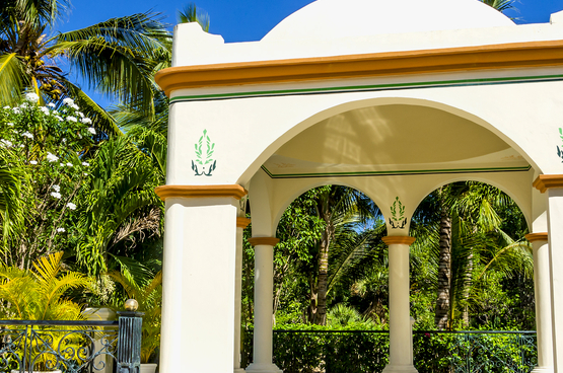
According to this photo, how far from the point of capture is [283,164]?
1143cm

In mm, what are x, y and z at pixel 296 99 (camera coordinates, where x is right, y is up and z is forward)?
(171, 964, 8236)

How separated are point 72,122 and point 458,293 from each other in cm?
1106

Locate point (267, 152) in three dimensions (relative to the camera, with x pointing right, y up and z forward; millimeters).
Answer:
(-156, 378, 8255)

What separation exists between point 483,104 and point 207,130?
3027mm

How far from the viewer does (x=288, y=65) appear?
8165 millimetres

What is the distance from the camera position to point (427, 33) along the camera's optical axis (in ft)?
26.1

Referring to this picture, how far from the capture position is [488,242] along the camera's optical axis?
19.5m

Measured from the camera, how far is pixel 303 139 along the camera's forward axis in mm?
11222

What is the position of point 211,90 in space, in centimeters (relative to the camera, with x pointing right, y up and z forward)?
(-79, 108, 841)

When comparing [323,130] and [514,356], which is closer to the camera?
[323,130]

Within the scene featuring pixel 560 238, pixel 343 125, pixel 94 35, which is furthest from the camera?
pixel 94 35

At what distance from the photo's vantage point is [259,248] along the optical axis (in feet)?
37.8

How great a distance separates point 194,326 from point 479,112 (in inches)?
149

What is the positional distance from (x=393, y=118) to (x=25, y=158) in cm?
693

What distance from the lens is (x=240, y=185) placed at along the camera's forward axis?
8259mm

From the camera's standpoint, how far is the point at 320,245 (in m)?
18.8

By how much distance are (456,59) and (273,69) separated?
6.52 ft

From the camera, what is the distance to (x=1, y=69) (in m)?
14.9

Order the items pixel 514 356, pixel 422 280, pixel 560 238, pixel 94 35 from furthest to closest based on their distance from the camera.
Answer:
pixel 422 280, pixel 94 35, pixel 514 356, pixel 560 238

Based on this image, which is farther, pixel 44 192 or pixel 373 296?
pixel 373 296

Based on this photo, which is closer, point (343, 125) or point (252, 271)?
point (343, 125)

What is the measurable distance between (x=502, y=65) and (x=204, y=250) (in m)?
3.74
